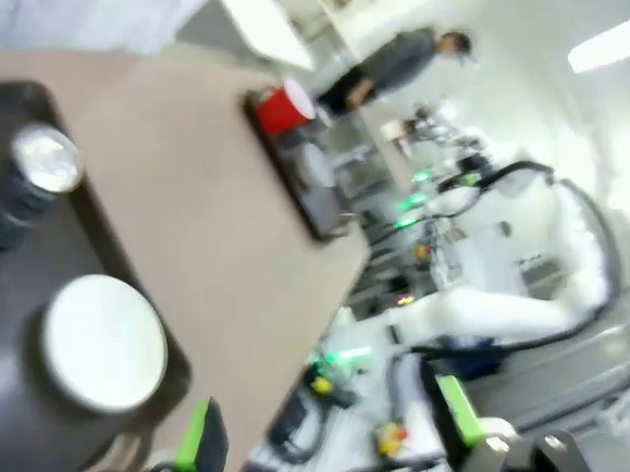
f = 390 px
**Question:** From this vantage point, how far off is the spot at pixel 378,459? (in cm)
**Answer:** 99.6 cm

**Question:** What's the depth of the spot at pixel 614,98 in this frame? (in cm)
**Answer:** 278.0 cm

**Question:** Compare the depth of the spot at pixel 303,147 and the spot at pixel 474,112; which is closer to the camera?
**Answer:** the spot at pixel 303,147

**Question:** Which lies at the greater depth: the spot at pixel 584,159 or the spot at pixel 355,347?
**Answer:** the spot at pixel 584,159

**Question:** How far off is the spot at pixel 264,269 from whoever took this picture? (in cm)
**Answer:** 64.4 cm

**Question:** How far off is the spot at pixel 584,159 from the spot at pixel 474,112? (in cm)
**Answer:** 124.3 cm

